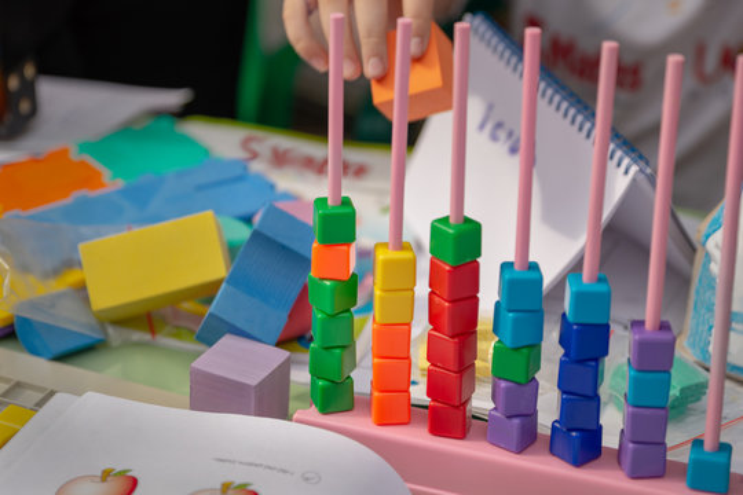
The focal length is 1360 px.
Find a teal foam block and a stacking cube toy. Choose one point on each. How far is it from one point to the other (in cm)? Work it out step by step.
Teal foam block: at (262, 281), depth ≈ 67.9 cm
Stacking cube toy: at (451, 323), depth ≈ 57.8 cm
Gap in the image plane ≈ 9.0 cm
Depth gap = 67.9 - 57.8 = 10.1 cm
Straight-line distance = sqrt(gap in the image plane^2 + depth gap^2) = sqrt(9.0^2 + 10.1^2) = 13.5 cm
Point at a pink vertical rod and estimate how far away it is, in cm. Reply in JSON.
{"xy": [662, 194], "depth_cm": 53.9}
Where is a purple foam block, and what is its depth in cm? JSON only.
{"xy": [241, 378], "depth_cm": 61.2}
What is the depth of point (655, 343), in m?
0.56
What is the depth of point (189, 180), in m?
0.84
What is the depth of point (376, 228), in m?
0.83
